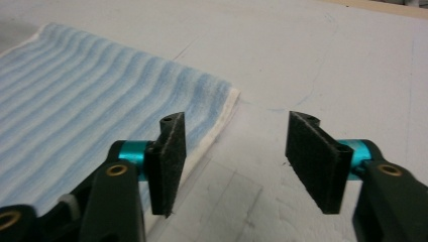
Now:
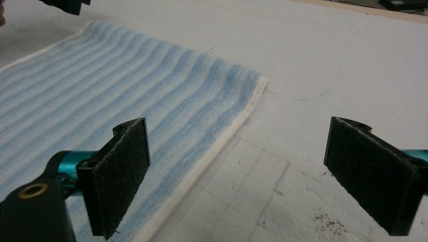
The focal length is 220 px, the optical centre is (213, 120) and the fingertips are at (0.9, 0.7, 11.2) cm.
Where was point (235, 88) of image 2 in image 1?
[204, 102]
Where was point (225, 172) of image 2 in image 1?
[192, 203]
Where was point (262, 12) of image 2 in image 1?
[237, 9]
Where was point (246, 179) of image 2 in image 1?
[215, 210]
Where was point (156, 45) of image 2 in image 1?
[119, 52]
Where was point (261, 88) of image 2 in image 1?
[232, 101]
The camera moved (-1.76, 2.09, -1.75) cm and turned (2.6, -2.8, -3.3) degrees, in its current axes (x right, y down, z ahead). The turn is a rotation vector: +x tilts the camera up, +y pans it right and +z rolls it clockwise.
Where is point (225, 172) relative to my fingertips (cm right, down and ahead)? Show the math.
In image 1: (192, 203)
Lens distortion: small
Without the rotation = (192, 203) rotated by (-2.6, 2.8, 3.3) degrees = (197, 213)
Shift in y = 213 - 172 = 41 px
Pixels from centre = 213 - 120 = 93 px
Depth = (focal length * move down - pixels from centre * move ahead) / shift = (220 * 2.09 - 93 * (-1.75)) / 41 = (459.8 - (-162.75)) / 41 = 622.55 / 41 = 15.2 cm
Right of the camera = (x - centre x) * depth / focal length = (225 - 213) * 15.2 / 220 = 0.8 cm
Down from the camera = (y - centre y) * depth / focal length = (172 - 120) * 15.2 / 220 = 3.6 cm
From the fingertips = (right, down, depth) - fingertips = (0.8, 3.6, 15.2) - (0.9, 0.7, 11.2) = (-0.1, 2.9, 4.0) cm
Would the fingertips close on that exact spot? no
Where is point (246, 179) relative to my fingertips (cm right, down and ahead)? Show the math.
In image 1: (215, 210)
Lens distortion: small
Without the rotation = (215, 210) rotated by (-2.6, 2.8, 3.3) degrees = (220, 222)
Shift in y = 222 - 179 = 43 px
Pixels from centre = 222 - 120 = 102 px
Depth = (focal length * move down - pixels from centre * move ahead) / shift = (220 * 2.09 - 102 * (-1.75)) / 43 = (459.8 - (-178.5)) / 43 = 638.3 / 43 = 14.8 cm
Right of the camera = (x - centre x) * depth / focal length = (246 - 213) * 14.8 / 220 = 2.2 cm
Down from the camera = (y - centre y) * depth / focal length = (179 - 120) * 14.8 / 220 = 4.0 cm
From the fingertips = (right, down, depth) - fingertips = (2.2, 4.0, 14.8) - (0.9, 0.7, 11.2) = (1.3, 3.3, 3.6) cm
Would the fingertips close on that exact spot? no
